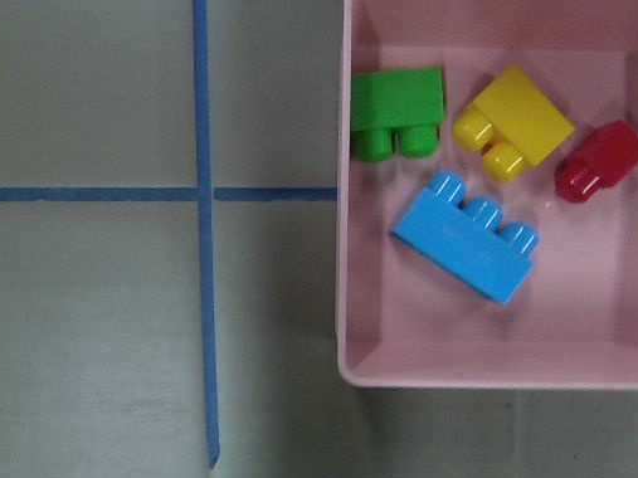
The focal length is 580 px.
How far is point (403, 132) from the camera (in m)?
0.403
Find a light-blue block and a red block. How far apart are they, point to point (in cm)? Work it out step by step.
Light-blue block: pixel (459, 238), depth ≈ 40.6 cm
Red block: pixel (613, 150), depth ≈ 40.1 cm
Offset across the image ≈ 12.1 cm
Depth offset = 40.6 − 40.1 = 0.5 cm
Total distance = √(offset across the image² + depth offset²) = √(12.1² + 0.5²) = 12.1 cm
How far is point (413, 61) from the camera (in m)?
0.424
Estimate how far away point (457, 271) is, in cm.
40.8
